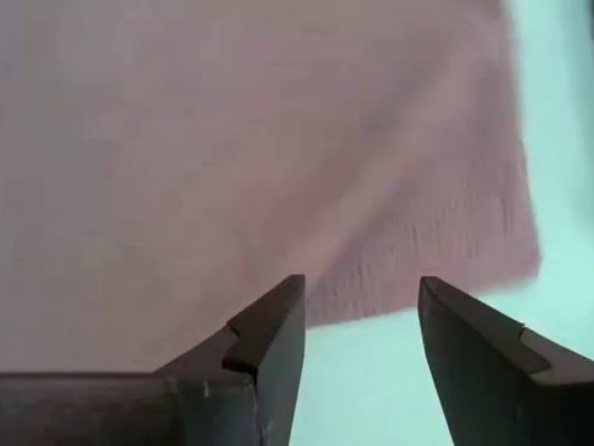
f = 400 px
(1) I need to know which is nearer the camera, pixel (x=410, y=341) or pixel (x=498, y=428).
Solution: Looks like pixel (x=498, y=428).
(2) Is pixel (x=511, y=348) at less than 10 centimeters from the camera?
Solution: Yes.
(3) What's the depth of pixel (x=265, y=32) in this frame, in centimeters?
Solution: Roughly 23.7 centimeters from the viewpoint.
